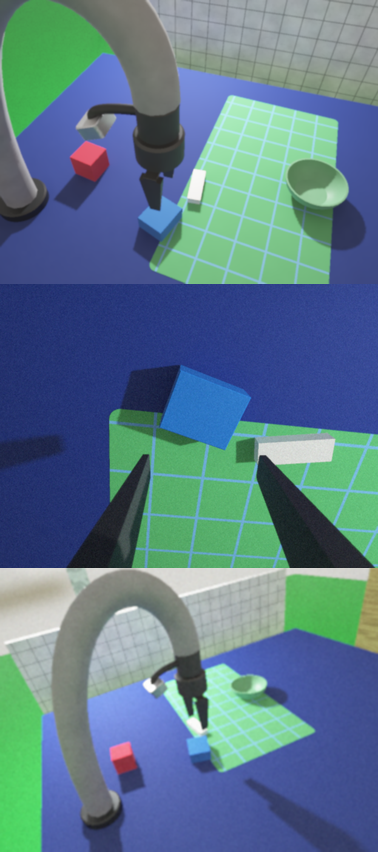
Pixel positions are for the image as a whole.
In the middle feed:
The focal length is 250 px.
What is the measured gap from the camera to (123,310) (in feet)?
0.673

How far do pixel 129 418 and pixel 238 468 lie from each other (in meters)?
0.124

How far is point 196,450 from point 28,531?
0.223 meters

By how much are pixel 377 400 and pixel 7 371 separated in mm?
345

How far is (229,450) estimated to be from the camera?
0.836 ft

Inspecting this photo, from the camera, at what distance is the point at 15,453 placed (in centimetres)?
25.3

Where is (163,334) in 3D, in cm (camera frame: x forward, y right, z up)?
(21.2, -2.2, 7.8)

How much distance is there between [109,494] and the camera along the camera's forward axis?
27.3 cm

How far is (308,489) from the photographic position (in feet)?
0.900

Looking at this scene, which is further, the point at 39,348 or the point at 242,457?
the point at 242,457

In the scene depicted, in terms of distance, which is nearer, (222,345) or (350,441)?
(222,345)

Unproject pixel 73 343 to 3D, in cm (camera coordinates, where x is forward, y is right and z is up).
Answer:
(21.4, -10.0, 7.1)

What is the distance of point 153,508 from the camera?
0.281 m

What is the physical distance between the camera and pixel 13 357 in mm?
218

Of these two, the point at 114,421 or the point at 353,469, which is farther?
the point at 353,469

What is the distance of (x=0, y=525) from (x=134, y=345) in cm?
26.2

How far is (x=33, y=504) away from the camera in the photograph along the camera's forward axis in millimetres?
277

